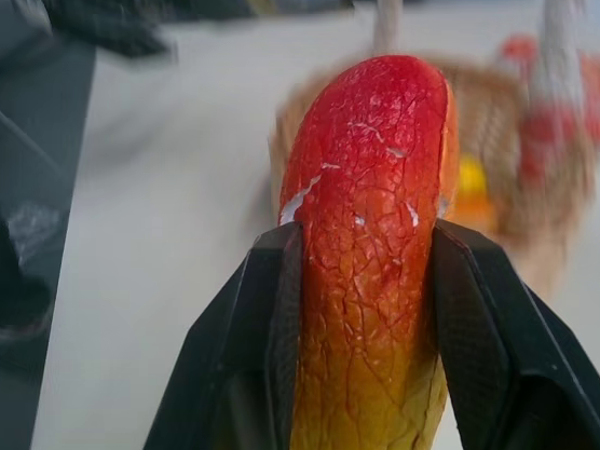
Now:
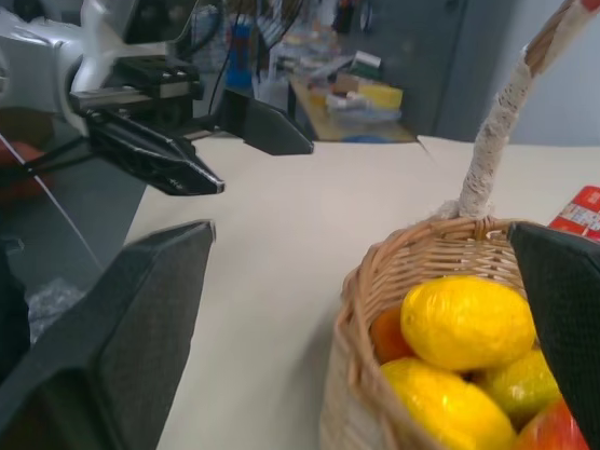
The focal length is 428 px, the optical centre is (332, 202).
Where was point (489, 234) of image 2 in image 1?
hidden
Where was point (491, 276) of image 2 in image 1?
hidden
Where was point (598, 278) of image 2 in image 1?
on the gripper
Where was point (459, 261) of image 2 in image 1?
hidden
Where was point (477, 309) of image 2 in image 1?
hidden
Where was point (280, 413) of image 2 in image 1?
hidden
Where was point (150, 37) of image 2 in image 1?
out of view
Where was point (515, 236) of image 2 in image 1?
on the gripper
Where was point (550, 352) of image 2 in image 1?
on the gripper
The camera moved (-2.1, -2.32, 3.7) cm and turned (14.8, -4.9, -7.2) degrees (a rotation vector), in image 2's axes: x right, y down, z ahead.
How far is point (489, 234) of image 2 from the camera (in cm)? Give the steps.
Same point in image 1: hidden, so can't triangulate
Estimated depth ~ 29.3 cm
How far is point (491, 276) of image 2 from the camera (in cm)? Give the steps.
Same point in image 1: hidden, so can't triangulate
Estimated depth ~ 30.4 cm
